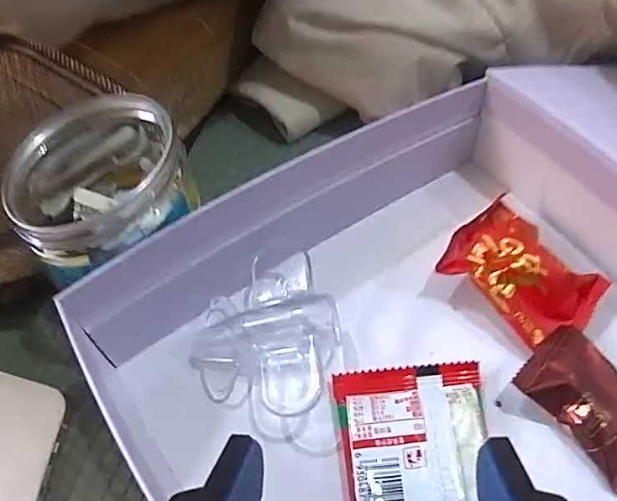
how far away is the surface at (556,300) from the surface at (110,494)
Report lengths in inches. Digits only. 8.0
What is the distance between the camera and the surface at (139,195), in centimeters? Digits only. 17.6
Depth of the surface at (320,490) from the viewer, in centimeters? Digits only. 17.6
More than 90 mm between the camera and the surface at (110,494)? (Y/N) Y
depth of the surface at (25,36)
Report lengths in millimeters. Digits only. 200
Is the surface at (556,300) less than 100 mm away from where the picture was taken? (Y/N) N
